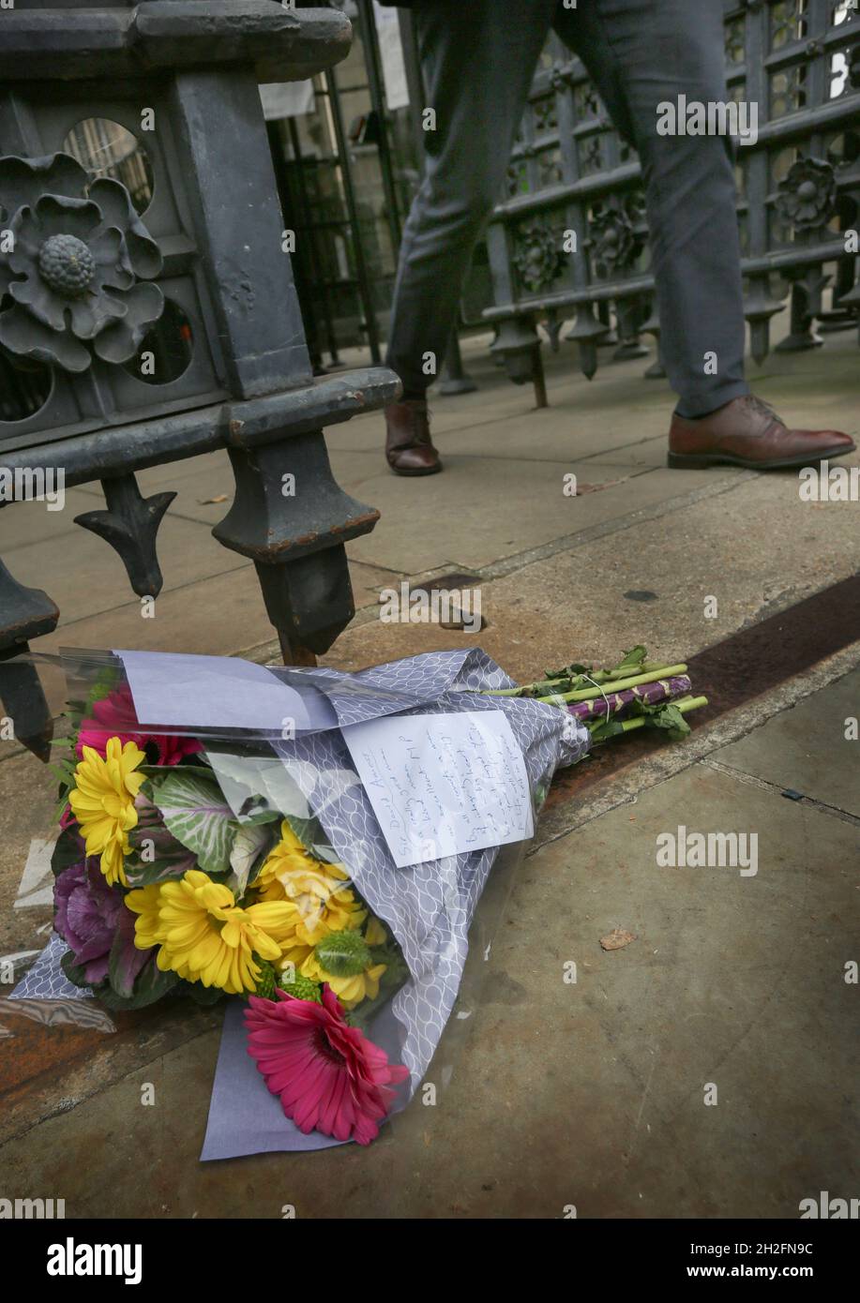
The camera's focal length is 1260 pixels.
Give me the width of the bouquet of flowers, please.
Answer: Roughly 28.7 cm.
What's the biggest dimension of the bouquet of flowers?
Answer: My estimate is 43.9 cm.
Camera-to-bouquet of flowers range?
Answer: 73.5 cm.
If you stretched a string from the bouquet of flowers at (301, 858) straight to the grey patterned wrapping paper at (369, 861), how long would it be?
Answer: 4.1 cm
